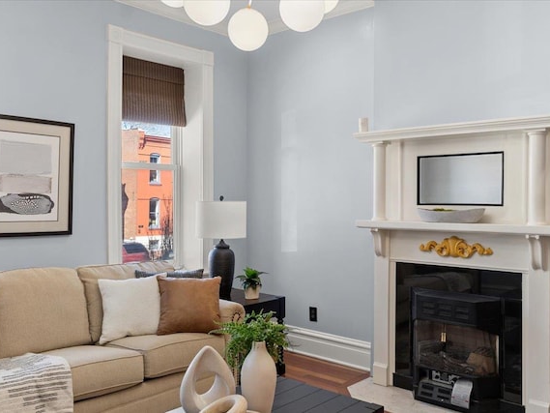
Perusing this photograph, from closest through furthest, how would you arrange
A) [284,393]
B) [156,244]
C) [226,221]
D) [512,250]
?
[284,393] < [512,250] < [226,221] < [156,244]

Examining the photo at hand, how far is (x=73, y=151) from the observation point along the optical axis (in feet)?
12.1

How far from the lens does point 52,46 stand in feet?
11.7

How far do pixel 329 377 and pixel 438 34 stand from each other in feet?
8.59

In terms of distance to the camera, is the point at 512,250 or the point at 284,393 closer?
the point at 284,393

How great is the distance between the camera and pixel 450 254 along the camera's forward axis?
3318 millimetres

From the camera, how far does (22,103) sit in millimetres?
3427

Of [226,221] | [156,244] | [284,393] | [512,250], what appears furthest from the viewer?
[156,244]

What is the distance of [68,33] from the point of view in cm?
365

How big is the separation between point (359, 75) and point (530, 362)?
95.1 inches

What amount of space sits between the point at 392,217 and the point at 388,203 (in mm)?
106

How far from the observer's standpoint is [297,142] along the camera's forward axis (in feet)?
15.0

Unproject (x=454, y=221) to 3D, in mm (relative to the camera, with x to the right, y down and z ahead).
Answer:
(1125, 91, 3186)

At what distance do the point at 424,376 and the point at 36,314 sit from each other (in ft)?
8.08

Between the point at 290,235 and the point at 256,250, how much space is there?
1.48 feet

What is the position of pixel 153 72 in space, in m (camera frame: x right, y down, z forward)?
(-1.04, -1.14, 4.37)

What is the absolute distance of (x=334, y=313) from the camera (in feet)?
14.1

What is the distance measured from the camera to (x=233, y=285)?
481 cm

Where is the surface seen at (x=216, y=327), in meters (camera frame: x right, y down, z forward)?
(-0.37, 0.77, 3.26)

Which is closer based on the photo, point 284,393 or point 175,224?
point 284,393

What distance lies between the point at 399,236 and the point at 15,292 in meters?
2.44

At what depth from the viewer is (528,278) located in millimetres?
3009

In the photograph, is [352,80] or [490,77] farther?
[352,80]
